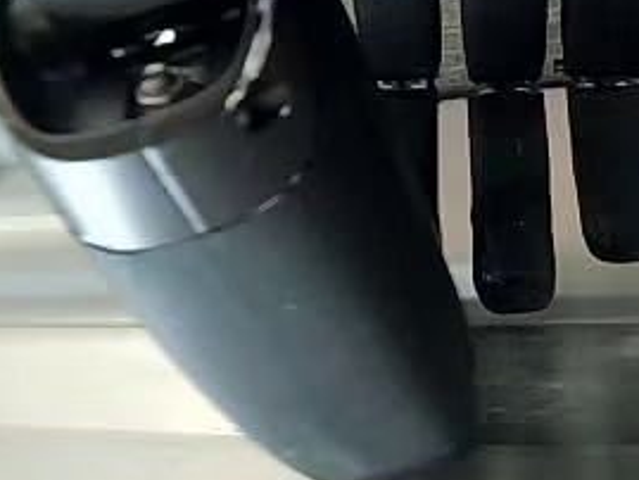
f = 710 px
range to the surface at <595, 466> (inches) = 4
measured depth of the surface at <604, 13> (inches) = 5
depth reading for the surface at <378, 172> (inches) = 3
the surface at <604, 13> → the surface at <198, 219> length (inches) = 4
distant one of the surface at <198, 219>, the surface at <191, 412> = surface at <191, 412>
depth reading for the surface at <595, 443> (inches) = 4
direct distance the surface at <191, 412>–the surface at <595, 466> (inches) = 3
